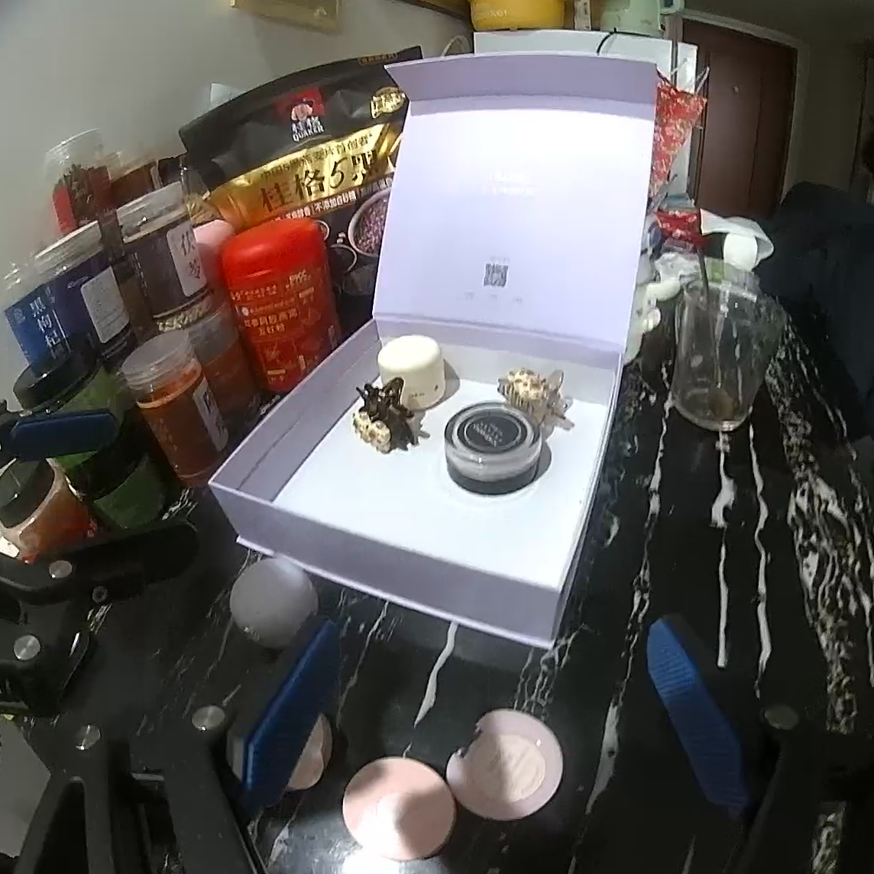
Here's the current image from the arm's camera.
(1) How far into the scene is the grey round compact at (271, 599), counting from the camera? (Use "none" if it's out of view.)
Solution: 0.226 meters.
(2) Locate the gold oat bag and estimate the distance from the camera (meters). (Use "none" if it's out of view.)
Solution: (315, 172), 0.349 meters
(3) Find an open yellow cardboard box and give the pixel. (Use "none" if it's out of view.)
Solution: none
(4) Along the viewing direction, how far away is the black-lidded jar at (490, 448)? (Use "none" if it's out of view.)
Solution: 0.306 meters.
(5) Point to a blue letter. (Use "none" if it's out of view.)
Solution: none
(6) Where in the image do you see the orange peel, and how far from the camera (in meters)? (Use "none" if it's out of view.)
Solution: none
